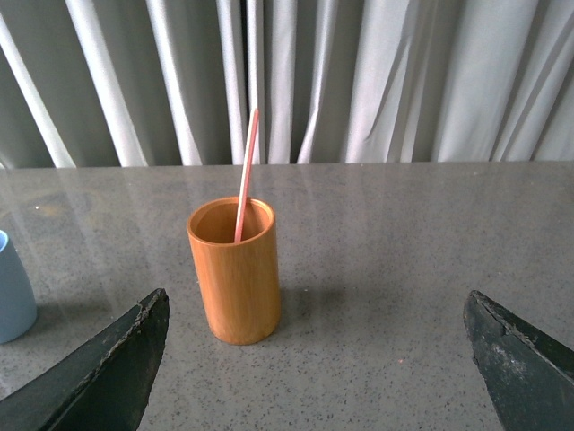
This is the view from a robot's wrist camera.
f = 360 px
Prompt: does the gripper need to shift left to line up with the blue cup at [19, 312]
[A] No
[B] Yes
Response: [B] Yes

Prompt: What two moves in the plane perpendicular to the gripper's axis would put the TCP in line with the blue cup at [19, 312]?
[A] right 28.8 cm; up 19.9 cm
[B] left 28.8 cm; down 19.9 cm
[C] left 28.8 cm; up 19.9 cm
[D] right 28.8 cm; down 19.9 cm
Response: [B] left 28.8 cm; down 19.9 cm

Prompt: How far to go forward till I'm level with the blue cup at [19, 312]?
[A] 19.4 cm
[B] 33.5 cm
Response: [A] 19.4 cm

